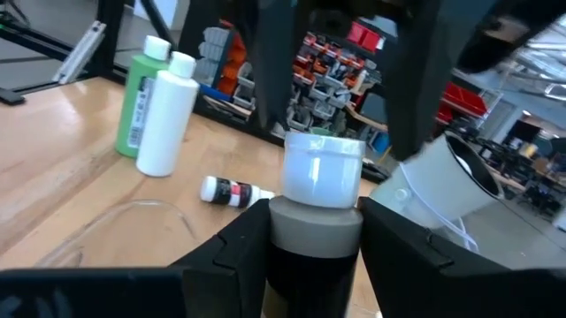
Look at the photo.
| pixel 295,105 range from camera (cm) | 220.8 |
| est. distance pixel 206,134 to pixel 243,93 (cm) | 176.9 |
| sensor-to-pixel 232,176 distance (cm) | 47.4 |
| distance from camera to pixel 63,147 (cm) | 36.2 |
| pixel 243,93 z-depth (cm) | 226.4 |
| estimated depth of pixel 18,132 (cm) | 35.3 |
